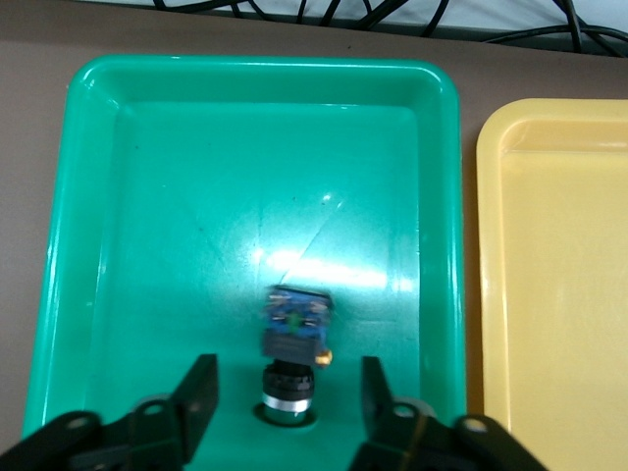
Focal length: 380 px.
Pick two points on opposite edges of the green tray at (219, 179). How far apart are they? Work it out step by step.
Real size ≈ 24.9 cm
Edges: (47, 261), (461, 266)
Apparent size = √((461 - 47)² + (266 - 261)²) = 414 px
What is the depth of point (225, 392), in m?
0.239
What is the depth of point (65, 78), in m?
0.274
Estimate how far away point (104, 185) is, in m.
0.256
